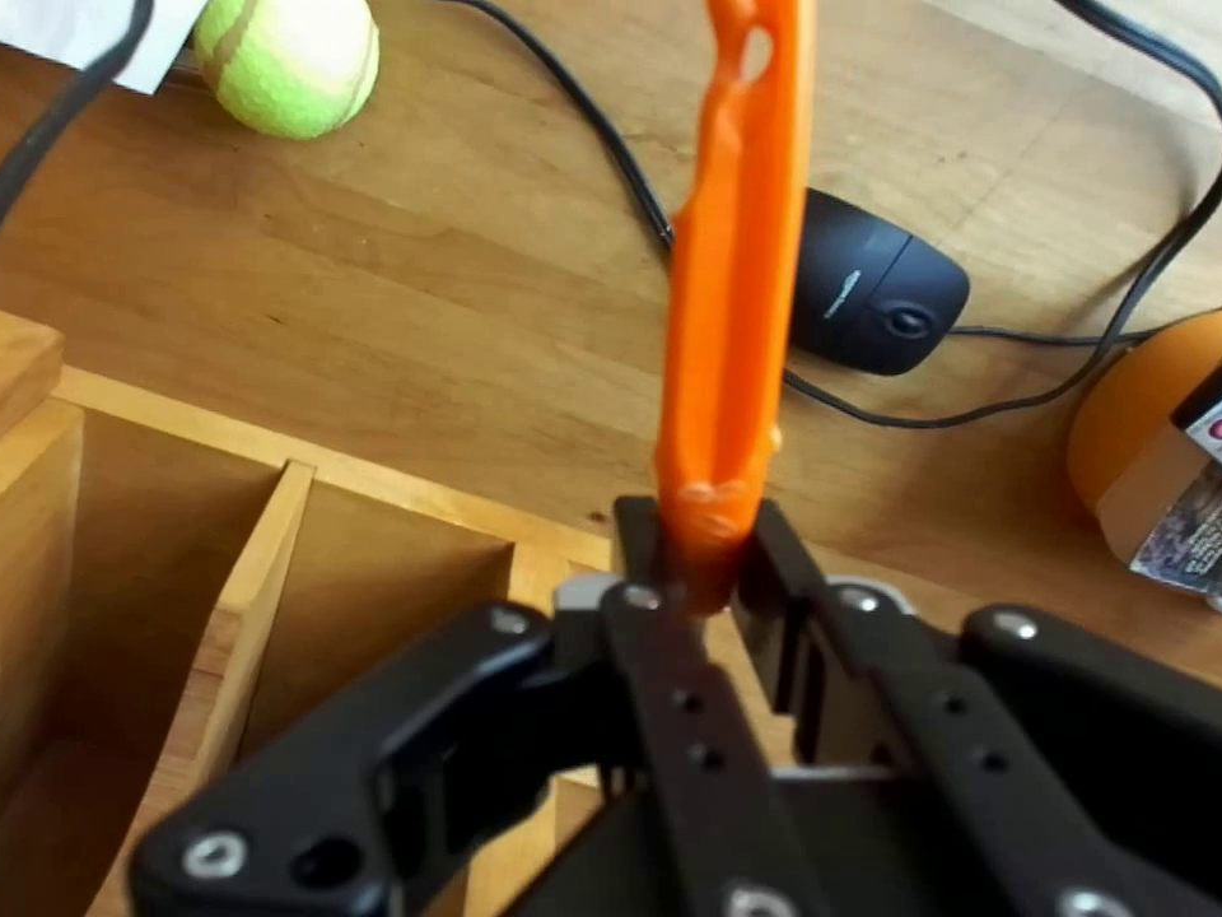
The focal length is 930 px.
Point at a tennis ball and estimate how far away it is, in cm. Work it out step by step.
Location: (289, 64)
Opposite edges: (203, 70), (378, 70)
Apparent size = 378 - 203 = 175 px
Actual size ≈ 6.0 cm
Distance from the camera = focal length * actual size / apparent size = 930 * 6.0 / 175 = 31.9 cm
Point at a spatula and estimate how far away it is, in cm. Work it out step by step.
Location: (732, 320)
Opposite edges: (671, 297), (790, 311)
Apparent size = sqrt((790 - 671)^2 + (311 - 297)^2) = 120 px
Actual size ≈ 1.7 cm
Distance from the camera = focal length * actual size / apparent size = 930 * 1.7 / 120 = 13.2 cm
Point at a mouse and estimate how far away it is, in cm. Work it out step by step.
Location: (876, 285)
Opposite edges: (839, 365), (896, 227)
Apparent size = sqrt((896 - 839)^2 + (365 - 227)^2) = 149 px
Actual size ≈ 6.0 cm
Distance from the camera = focal length * actual size / apparent size = 930 * 6.0 / 149 = 37.4 cm
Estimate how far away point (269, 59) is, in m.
0.312
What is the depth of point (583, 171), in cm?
38.6
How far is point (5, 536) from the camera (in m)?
0.239
